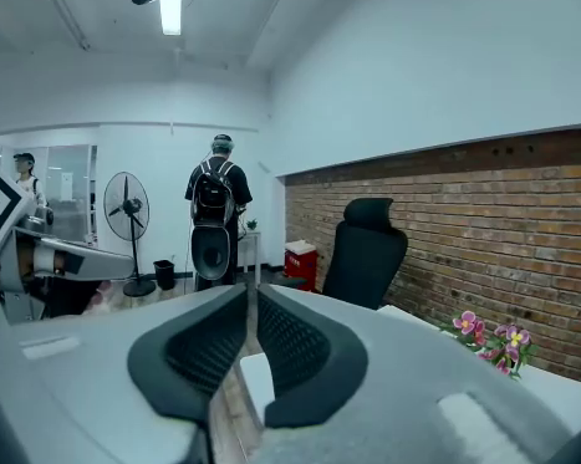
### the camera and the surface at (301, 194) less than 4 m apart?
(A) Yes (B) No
(A)

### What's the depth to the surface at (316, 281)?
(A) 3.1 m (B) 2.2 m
(B)

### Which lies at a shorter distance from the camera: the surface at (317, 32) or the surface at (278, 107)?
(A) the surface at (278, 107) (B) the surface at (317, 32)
(B)

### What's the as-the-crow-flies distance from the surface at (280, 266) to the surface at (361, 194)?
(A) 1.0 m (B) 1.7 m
(B)

